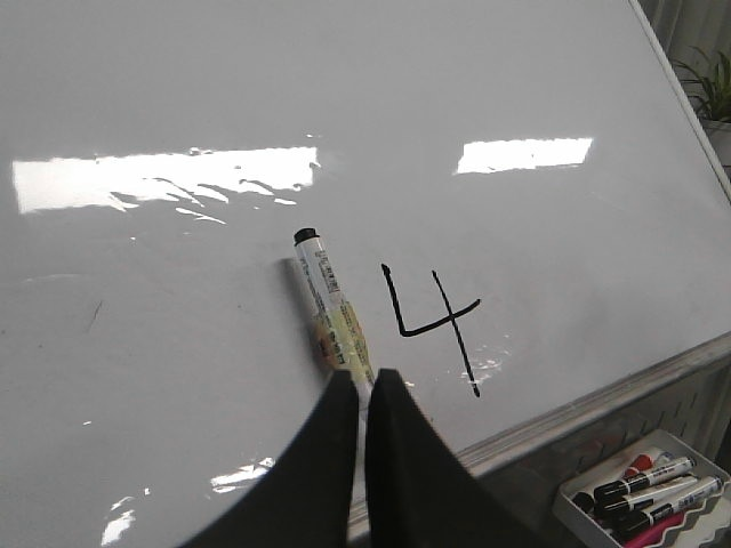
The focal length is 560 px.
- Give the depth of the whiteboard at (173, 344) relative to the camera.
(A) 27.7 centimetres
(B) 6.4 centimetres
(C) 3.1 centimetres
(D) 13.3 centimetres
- (A) 27.7 centimetres
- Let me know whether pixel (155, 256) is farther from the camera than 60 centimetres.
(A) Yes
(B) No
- (B) No
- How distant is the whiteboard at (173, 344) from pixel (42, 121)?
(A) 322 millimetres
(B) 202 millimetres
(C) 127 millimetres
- (C) 127 millimetres
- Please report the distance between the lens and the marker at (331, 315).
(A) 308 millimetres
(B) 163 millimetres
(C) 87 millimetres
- (A) 308 millimetres
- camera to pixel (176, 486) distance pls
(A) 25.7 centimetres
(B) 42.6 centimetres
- (A) 25.7 centimetres
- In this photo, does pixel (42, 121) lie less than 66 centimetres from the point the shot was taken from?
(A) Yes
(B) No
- (A) Yes
